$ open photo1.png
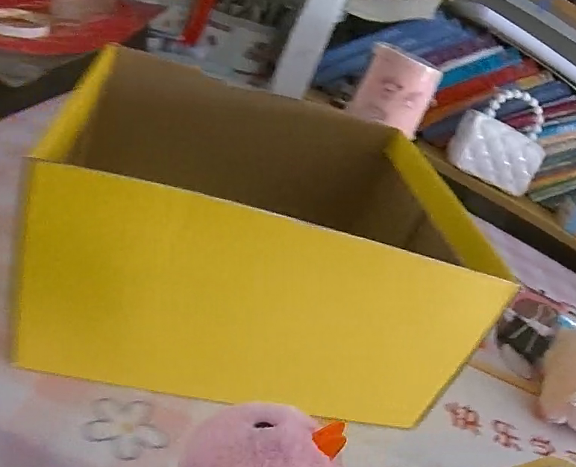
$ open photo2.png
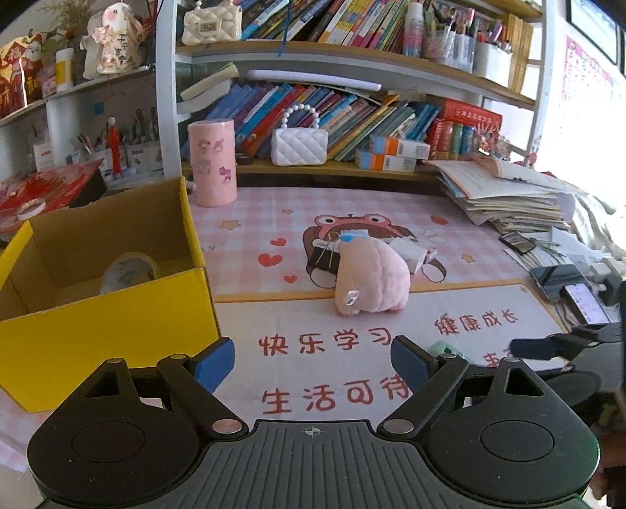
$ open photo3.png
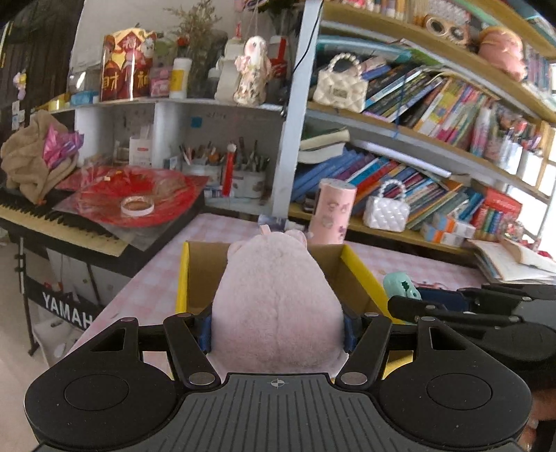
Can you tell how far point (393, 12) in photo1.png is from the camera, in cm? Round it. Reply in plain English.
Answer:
Maybe 70 cm.
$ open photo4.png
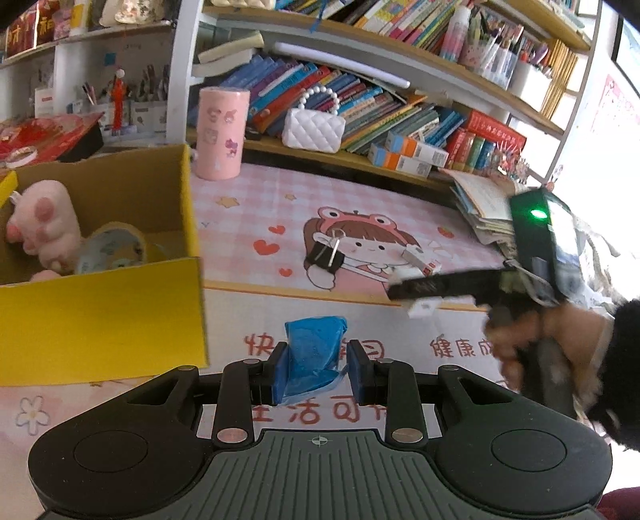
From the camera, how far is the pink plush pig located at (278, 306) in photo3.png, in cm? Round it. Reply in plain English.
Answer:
The pink plush pig located at (278, 306) in photo3.png sits about 11 cm away.
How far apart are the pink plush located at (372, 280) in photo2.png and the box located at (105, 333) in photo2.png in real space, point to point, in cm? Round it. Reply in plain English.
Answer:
About 24 cm.
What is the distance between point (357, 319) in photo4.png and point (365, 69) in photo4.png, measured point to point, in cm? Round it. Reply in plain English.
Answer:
Around 53 cm, point to point.
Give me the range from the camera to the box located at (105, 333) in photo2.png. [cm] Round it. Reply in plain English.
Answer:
Around 16 cm.
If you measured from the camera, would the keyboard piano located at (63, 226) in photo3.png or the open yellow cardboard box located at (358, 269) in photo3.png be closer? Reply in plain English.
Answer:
Looks like the open yellow cardboard box.
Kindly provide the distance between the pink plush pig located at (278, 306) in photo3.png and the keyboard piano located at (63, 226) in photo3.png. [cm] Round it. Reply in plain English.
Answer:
My estimate is 64 cm.
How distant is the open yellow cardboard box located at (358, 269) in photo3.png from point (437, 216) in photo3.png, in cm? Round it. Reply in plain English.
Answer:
~51 cm
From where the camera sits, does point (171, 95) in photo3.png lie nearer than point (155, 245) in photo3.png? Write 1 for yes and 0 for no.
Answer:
0
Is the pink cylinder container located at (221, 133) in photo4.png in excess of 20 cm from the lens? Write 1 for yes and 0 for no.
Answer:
1
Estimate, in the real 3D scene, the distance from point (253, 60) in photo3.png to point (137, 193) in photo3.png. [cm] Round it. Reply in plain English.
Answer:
Around 43 cm.
